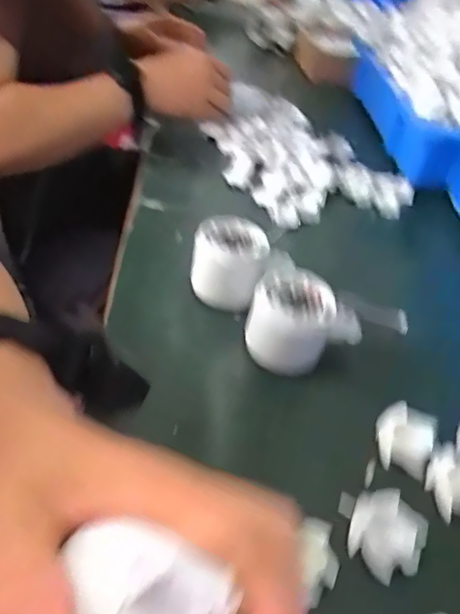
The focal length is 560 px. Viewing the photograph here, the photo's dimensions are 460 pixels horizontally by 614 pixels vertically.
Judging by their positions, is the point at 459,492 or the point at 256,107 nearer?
the point at 459,492

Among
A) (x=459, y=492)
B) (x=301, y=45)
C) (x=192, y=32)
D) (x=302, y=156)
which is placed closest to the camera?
(x=459, y=492)

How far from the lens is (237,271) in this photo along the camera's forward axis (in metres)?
0.426

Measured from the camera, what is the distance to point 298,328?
0.382 meters

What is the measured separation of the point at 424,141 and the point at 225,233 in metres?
0.337

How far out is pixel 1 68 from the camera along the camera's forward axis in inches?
20.42

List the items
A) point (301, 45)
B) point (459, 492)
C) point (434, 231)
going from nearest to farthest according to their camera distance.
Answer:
point (459, 492) → point (434, 231) → point (301, 45)

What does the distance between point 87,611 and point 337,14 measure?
108.3 cm

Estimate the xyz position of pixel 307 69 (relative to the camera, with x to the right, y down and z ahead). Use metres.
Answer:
(0.127, -0.390, 0.929)

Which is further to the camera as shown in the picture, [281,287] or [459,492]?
[281,287]

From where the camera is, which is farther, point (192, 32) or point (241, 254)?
point (192, 32)

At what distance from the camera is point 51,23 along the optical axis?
580mm

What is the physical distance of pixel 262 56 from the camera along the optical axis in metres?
0.991

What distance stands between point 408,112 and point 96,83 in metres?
0.360

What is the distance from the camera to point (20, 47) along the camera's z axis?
0.559 metres

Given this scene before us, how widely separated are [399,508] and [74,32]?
1.830 ft

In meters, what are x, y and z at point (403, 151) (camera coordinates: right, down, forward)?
(0.221, -0.197, 0.716)

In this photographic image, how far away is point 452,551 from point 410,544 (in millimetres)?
30

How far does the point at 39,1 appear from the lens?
57.8 centimetres

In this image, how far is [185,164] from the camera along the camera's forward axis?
643 millimetres

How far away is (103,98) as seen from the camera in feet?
2.027

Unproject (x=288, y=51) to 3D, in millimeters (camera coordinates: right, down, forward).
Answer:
(100, -434, 961)

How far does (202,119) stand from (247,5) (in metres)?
0.519
